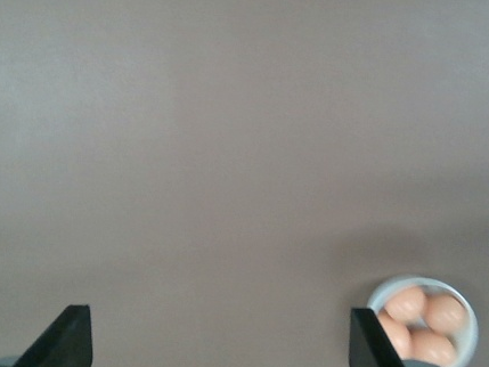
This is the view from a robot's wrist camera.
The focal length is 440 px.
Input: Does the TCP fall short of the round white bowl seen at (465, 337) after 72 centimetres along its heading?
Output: No
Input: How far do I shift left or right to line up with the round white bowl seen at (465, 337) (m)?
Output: Right by 0.245 metres
